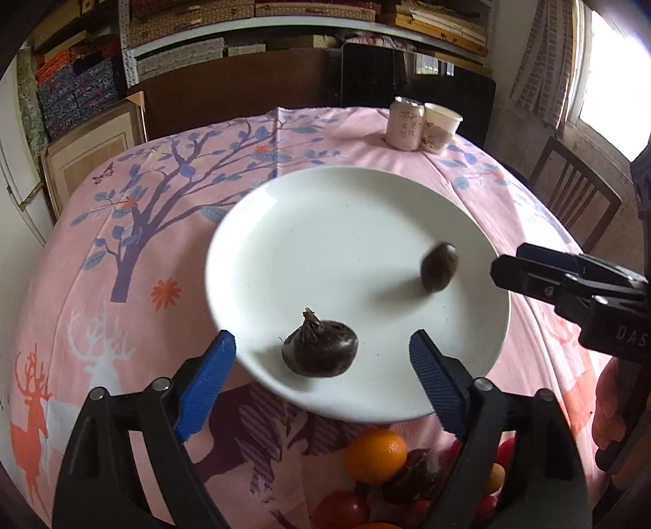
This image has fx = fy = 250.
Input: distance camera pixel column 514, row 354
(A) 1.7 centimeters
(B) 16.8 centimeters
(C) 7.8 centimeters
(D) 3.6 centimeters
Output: (B)
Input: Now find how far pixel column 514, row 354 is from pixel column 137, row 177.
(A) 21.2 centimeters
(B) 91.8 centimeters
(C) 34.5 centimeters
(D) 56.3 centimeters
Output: (D)
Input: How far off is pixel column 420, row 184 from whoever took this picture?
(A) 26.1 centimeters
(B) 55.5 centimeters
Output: (A)
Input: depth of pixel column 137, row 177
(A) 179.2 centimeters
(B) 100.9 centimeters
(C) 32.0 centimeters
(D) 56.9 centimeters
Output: (C)
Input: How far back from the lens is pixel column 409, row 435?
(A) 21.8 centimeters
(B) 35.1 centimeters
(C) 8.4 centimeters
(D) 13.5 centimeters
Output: (D)
